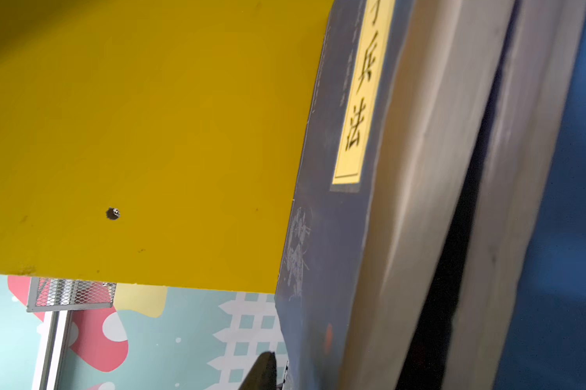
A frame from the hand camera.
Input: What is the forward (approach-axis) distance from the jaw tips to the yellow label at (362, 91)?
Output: For the fingertips to be even with the yellow label at (362, 91), the arm must advance 36mm.
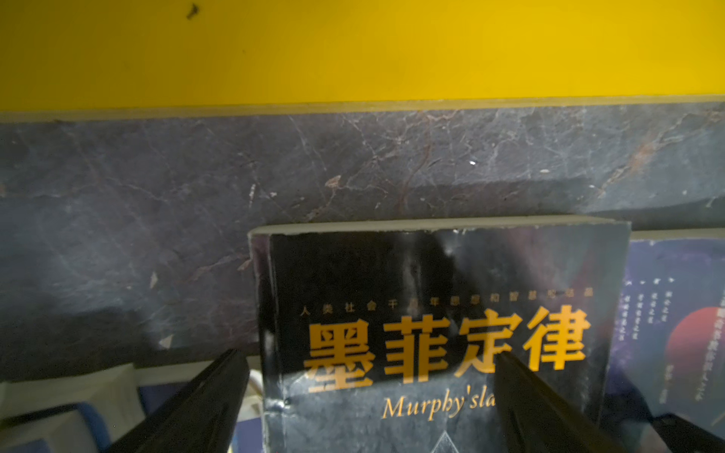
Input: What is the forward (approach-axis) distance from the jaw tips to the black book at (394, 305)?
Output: For the fingertips to be even with the black book at (394, 305), the arm must advance 8mm.
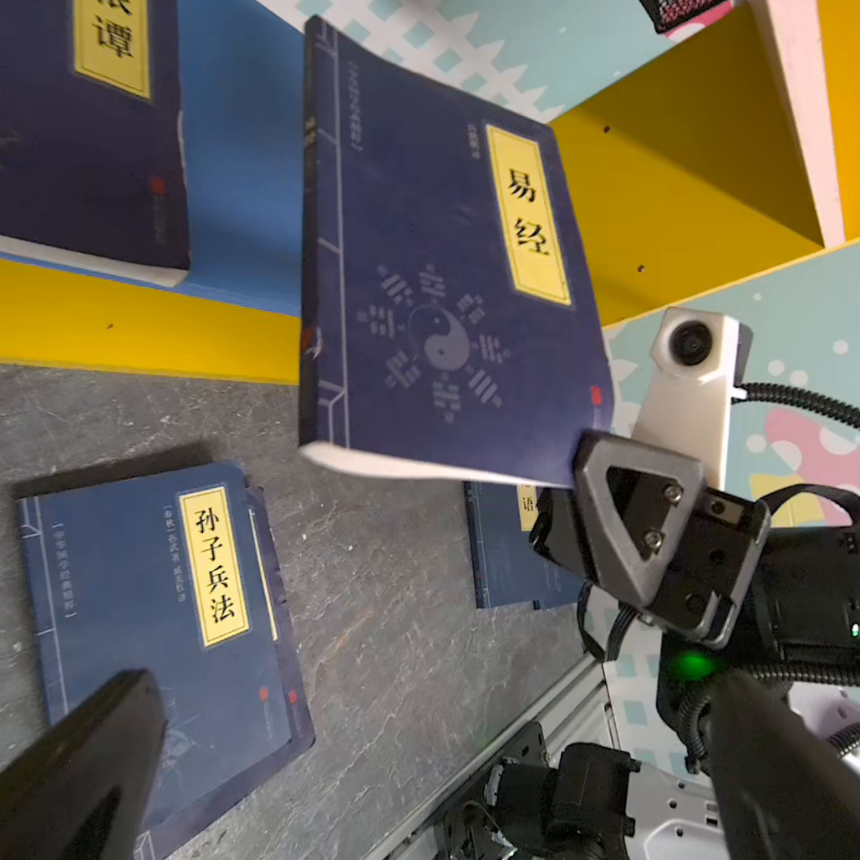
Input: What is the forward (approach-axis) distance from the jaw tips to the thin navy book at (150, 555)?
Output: For the fingertips to be even with the thin navy book at (150, 555), the arm must advance 204mm.
